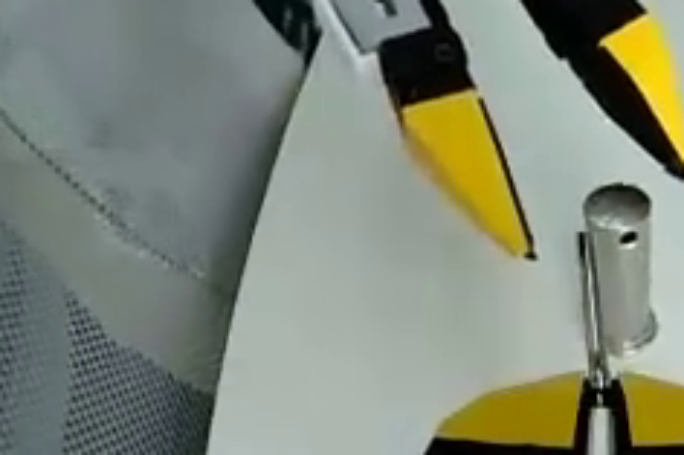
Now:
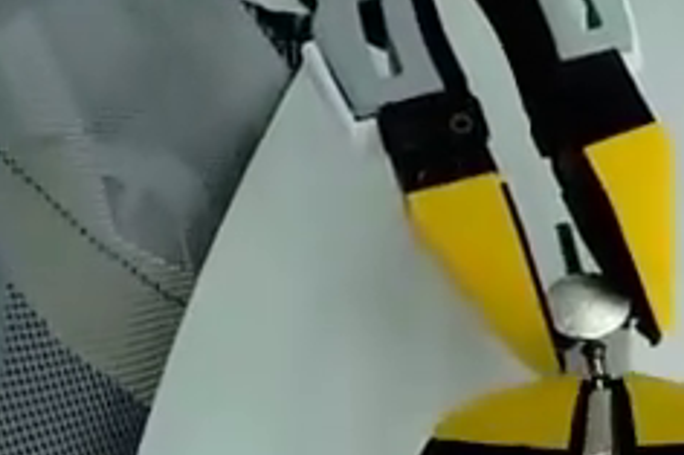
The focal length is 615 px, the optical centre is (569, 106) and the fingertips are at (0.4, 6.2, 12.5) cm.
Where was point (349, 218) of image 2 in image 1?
[372, 198]
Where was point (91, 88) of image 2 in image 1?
[131, 99]
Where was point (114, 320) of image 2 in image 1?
[172, 320]
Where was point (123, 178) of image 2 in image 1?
[166, 182]
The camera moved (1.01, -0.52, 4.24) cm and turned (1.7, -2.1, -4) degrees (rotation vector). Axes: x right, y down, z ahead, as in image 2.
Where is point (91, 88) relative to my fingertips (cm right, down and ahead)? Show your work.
Match in image 1: (131, 99)
Lens distortion: too large to triangulate
Depth ~ 23.0 cm
Right of the camera ~ -23.1 cm
Down from the camera ~ -0.9 cm
From the fingertips = (right, down, depth) - fingertips = (-23.1, -0.9, 23.0) - (0.4, 6.2, 12.5) = (-23.5, -7.1, 10.5) cm
Between the fingers? no
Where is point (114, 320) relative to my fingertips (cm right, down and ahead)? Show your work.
Match in image 1: (172, 320)
Lens distortion: too large to triangulate
Depth ~ 19.5 cm
Right of the camera ~ -19.2 cm
Down from the camera ~ 9.0 cm
From the fingertips = (right, down, depth) - fingertips = (-19.2, 9.0, 19.5) - (0.4, 6.2, 12.5) = (-19.6, 2.8, 7.0) cm
Between the fingers? no
